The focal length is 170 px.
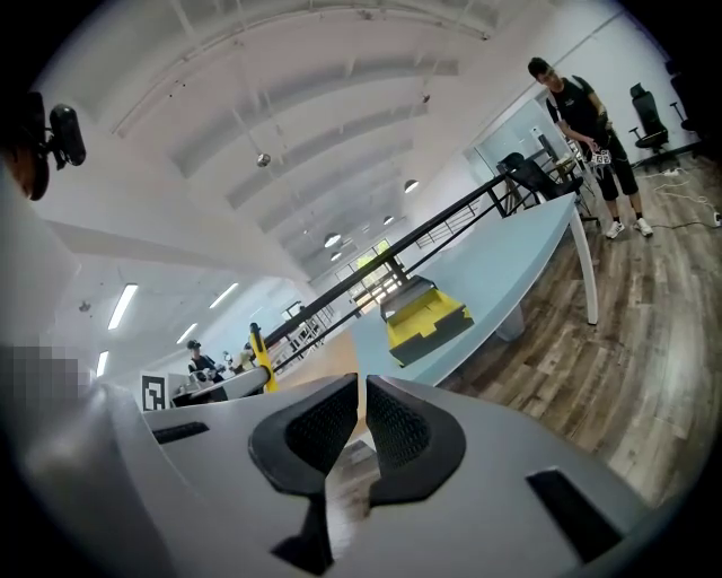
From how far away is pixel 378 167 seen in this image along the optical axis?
14.852ft

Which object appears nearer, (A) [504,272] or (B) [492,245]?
(A) [504,272]

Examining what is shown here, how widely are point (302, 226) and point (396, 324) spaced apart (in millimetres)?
5028

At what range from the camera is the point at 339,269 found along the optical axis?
6.692 m

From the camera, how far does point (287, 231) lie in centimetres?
457.8

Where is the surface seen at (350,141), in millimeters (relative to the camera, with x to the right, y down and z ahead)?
(-256, -3328, 3161)

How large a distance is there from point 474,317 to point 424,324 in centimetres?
14.7

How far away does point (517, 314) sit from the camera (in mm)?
881

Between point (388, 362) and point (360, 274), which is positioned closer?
point (388, 362)

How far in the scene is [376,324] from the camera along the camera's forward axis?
771 millimetres

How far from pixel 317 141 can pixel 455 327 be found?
4.004 metres

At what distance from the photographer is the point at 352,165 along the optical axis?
3.894 metres

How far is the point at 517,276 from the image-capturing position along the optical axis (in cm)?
34.0

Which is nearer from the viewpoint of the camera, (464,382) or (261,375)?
(261,375)

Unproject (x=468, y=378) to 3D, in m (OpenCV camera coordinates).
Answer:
(0.721, 0.608, 0.959)

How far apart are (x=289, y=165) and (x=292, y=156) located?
20.5cm

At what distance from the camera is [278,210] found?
12.161 feet

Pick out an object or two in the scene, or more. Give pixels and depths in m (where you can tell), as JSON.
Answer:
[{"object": "yellow knife", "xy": [260, 351], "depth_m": 0.208}, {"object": "person", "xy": [587, 113]}, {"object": "wood floor", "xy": [633, 373]}, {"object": "blue tabletop", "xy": [508, 265], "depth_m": 0.410}, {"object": "box", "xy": [426, 312], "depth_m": 0.518}]
